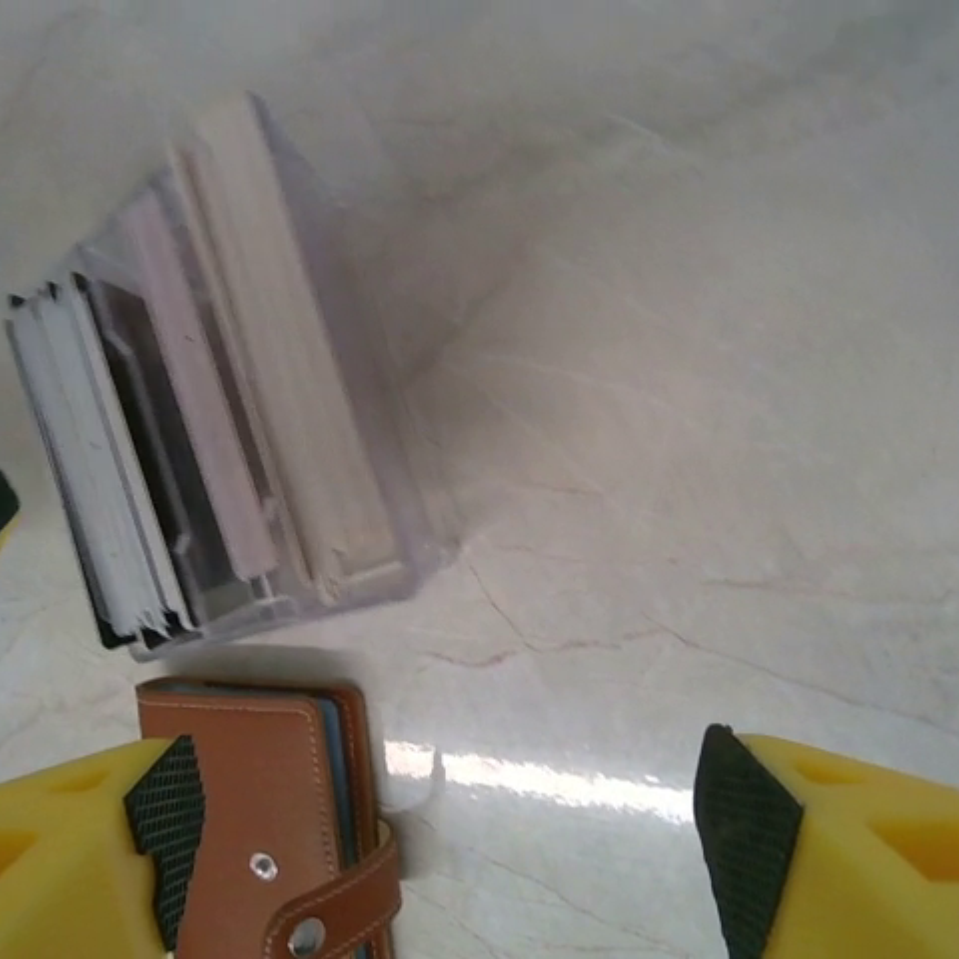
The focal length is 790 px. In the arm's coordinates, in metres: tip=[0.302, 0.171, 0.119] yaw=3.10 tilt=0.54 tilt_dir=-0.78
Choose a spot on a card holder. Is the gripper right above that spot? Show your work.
Card holder: pixel (322, 888)
Going straight down, the gripper lands at: (630, 580)
Error right in the image ≈ -0.072 m
Error up in the image ≈ -0.080 m
Image right, in the arm's axes = (cos(yaw), sin(yaw)) = (cos(3.10), sin(3.10)) = (-0.999, 0.042)
Image up, in the arm's axes = (-sin(yaw), cos(yaw)) = (-0.042, -0.999)
Move = error right × image right + error up × image up = -0.072 × (-0.999, 0.042) + (-0.080) × (-0.042, -0.999) = (0.075, 0.077) m
New position = tip + move = (0.302, 0.171) + (0.075, 0.077) = (0.377, 0.248) m
Length of the move = √(0.075² + 0.077²) = 0.107 m
Lined up (within 0.02 m)? 0.107 ≥ 0.02, so no
